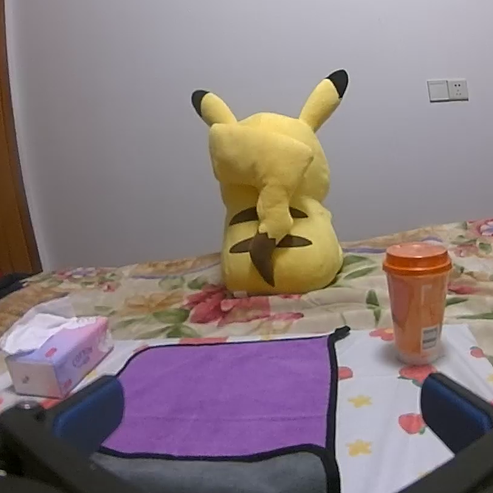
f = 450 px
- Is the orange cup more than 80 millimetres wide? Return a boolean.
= False
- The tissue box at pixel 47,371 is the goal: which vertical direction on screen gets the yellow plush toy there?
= down
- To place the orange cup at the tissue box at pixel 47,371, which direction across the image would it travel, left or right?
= left
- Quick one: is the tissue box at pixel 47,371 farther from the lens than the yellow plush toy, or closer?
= closer
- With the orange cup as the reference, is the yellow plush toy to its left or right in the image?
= left
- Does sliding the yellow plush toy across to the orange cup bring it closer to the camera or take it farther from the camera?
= closer
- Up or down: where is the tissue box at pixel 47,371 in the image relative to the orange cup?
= down
